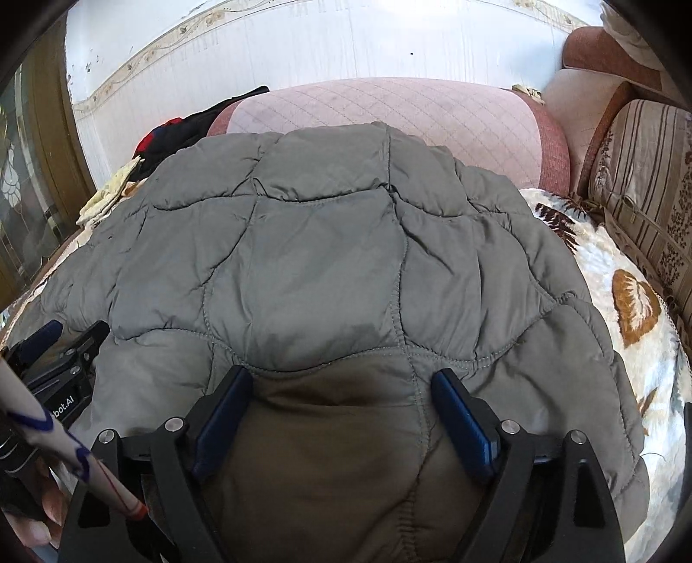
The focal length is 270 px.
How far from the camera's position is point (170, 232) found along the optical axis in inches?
5.36

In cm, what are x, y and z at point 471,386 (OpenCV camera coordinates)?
(6.0, 4.1, 10.9)

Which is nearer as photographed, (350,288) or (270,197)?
(350,288)

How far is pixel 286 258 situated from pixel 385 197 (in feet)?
0.21

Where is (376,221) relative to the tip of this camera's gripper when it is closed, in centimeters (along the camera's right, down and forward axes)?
(1.6, -7.6, 0.1)

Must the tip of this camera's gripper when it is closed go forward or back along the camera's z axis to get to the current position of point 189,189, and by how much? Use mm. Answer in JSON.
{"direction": "forward", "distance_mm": 24}

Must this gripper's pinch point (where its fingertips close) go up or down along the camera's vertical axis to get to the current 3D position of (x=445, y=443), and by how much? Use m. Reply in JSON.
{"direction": "down", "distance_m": 0.020}

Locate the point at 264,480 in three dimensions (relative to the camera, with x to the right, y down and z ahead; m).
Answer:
(-0.030, 0.069, 0.080)

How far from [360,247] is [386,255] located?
13mm

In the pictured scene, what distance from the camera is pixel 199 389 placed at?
102 mm

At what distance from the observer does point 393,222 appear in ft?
0.43

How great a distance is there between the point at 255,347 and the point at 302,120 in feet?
1.47

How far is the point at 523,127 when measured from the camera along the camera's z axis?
0.33 meters

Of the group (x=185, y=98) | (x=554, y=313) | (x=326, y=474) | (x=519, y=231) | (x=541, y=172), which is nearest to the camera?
(x=326, y=474)

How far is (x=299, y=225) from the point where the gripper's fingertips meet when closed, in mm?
77

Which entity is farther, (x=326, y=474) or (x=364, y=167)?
(x=364, y=167)

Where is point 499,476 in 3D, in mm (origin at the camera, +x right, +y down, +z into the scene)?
(41, 46, 49)

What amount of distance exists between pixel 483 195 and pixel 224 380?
19.6 cm

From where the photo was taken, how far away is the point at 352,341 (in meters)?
0.11

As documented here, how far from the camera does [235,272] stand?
0.405 feet

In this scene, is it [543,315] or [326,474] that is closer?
[326,474]

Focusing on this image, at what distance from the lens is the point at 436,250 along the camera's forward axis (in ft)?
0.42

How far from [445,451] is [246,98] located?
705 mm

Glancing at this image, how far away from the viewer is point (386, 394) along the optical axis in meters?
0.10

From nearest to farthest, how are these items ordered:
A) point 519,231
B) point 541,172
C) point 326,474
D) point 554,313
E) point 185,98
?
1. point 326,474
2. point 554,313
3. point 519,231
4. point 541,172
5. point 185,98

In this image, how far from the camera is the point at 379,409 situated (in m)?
0.10

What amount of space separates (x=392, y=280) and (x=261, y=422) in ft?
0.27
